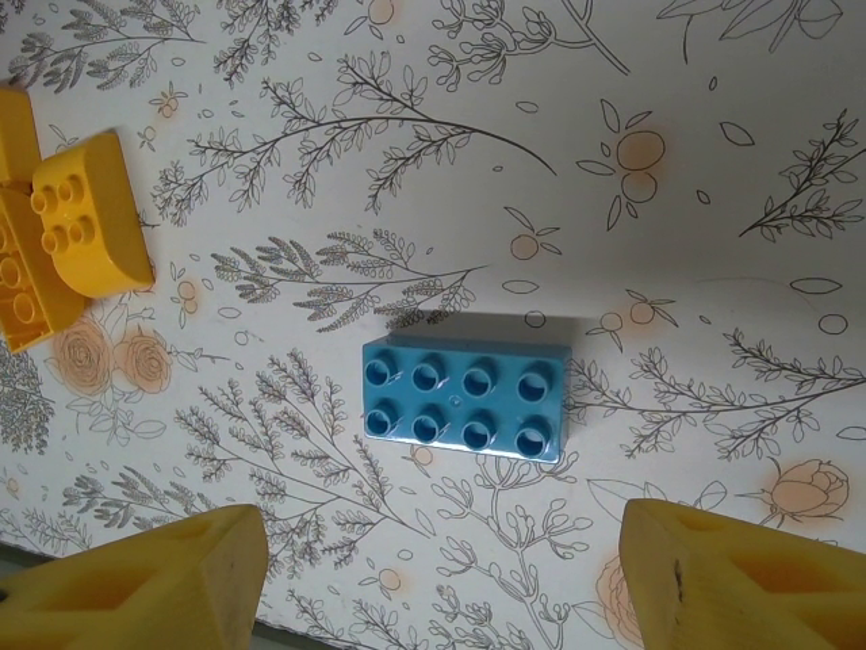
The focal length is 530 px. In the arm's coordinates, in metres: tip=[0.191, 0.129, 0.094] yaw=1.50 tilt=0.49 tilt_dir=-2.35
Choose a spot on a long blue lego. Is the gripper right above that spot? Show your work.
Long blue lego: pixel (467, 396)
Where the gripper would land: (523, 421)
Offset right in the image ≈ -0.017 m
Offset up in the image ≈ 0.006 m
Image right, in the arm's axes = (cos(yaw), sin(yaw)) = (cos(1.50), sin(1.50)) = (0.071, 0.997)
Image up, in the arm's axes = (-sin(yaw), cos(yaw)) = (-0.997, 0.071)
Move = offset right × image right + offset up × image up = -0.017 × (0.071, 0.997) + 0.006 × (-0.997, 0.071) = (-0.007, -0.017) m
Target = tip + move = (0.191, 0.129) + (-0.007, -0.017) = (0.184, 0.112) m
Length of the move = √((-0.007)² + (-0.017)²) = 0.018 m
Lined up (within 0.02 m)? 0.018 < 0.02, so yes
